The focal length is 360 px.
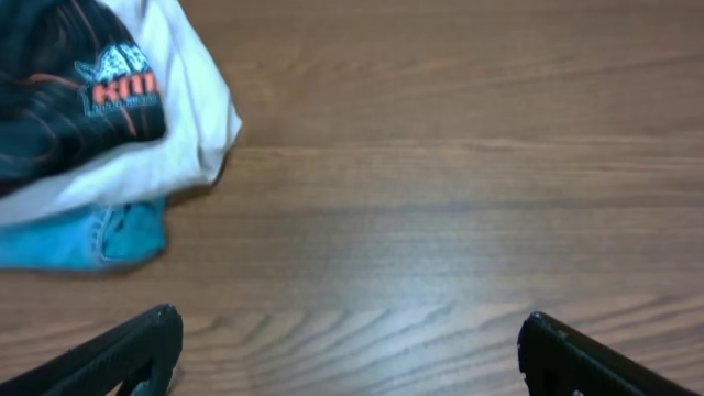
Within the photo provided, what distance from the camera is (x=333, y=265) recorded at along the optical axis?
29.7cm

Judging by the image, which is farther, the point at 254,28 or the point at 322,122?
the point at 254,28

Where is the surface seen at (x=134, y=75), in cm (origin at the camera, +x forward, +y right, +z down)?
(26.9, -16.6, -9.4)

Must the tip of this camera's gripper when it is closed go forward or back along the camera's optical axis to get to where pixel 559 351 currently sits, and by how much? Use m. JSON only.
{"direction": "back", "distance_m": 0.018}

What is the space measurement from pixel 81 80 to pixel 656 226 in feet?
1.583

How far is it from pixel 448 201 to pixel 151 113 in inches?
10.09

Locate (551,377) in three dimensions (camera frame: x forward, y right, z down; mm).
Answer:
(81, 46, 41)

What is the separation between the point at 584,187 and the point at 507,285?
0.132m

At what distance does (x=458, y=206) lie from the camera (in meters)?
0.324

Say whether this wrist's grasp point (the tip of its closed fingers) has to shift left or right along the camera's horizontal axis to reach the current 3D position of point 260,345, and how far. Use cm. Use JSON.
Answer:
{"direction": "left", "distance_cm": 6.9}

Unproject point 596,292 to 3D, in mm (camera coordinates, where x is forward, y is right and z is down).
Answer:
(287, 198, 75)

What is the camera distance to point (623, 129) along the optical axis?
0.370 meters

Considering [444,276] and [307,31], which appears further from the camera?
[307,31]

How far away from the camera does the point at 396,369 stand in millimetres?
259

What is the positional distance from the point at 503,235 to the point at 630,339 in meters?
0.118

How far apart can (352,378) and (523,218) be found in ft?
0.656

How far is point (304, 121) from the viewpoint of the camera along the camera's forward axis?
371 millimetres

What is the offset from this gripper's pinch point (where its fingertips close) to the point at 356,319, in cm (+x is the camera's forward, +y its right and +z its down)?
(18.0, 0.4, 5.9)

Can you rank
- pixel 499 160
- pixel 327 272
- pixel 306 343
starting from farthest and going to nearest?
pixel 499 160
pixel 327 272
pixel 306 343

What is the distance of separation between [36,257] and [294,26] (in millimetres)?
355

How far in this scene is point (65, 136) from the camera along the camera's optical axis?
0.237 meters

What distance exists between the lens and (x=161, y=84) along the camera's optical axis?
12.22 inches

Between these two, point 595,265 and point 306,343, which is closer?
point 306,343

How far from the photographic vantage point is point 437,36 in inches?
17.25

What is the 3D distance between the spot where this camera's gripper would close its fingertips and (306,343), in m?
0.190

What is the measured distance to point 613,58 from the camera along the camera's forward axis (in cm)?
42.2

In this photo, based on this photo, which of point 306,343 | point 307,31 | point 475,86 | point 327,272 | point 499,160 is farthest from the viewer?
point 307,31
